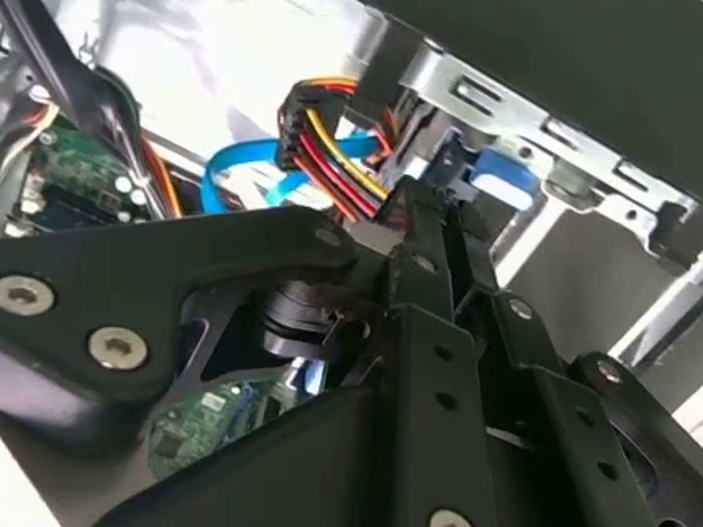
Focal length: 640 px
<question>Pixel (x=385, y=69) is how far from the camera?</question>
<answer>~14.6 cm</answer>
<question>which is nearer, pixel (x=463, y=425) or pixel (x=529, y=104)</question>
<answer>pixel (x=463, y=425)</answer>
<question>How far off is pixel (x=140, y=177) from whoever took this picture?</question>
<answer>~26.9 cm</answer>
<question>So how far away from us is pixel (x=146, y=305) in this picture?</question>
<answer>~8.2 cm</answer>
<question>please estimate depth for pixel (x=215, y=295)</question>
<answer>~9.6 cm</answer>
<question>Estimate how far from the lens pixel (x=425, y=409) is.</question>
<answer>~8.1 cm</answer>
